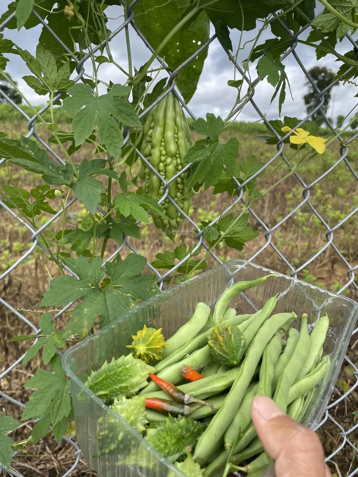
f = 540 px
Estimate the camera's range to the green bean located at (239, 386). [millimetres] Format: JSON
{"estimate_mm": 371}

Length of the straight line joining the yellow flower located at (306, 138) and the red chili pepper located at (177, 392) (millimetres)? Format: JSON
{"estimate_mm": 244}

Find the distance between the green bitter melon located at (166, 161) and the camera. [millimetres] Format: JSON
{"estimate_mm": 463}

From the camera, how far is the green lobed leaf located at (99, 295) (millimetres)? Format: JSON
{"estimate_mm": 426}

Between the green lobed leaf located at (99, 295) and the green bean located at (239, 386), what's the distance (millimetres)? Format: JSON
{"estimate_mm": 131}

